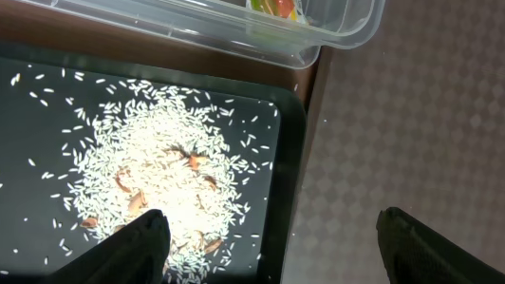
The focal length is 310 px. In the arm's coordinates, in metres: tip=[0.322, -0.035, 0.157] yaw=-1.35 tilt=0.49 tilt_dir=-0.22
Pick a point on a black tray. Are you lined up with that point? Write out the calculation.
Black tray: pixel (1, 140)
Going straight down, the gripper lands at: (225, 152)
Error right in the image ≈ -0.162 m
Error up in the image ≈ 0.011 m
Image right, in the arm's axes = (cos(yaw), sin(yaw)) = (cos(-1.35), sin(-1.35)) = (0.219, -0.976)
Image up, in the arm's axes = (-sin(yaw), cos(yaw)) = (0.976, 0.219)
Move = error right · image right + error up · image up = -0.162 · (0.219, -0.976) + 0.011 · (0.976, 0.219) = (-0.025, 0.161) m
Goal = tip + move = (0.322, -0.035) + (-0.025, 0.161) = (0.297, 0.126) m
Distance to move = √((-0.025)² + 0.161²) = 0.163 m
Lined up (within 0.02 m)? 0.163 ≥ 0.02, so no
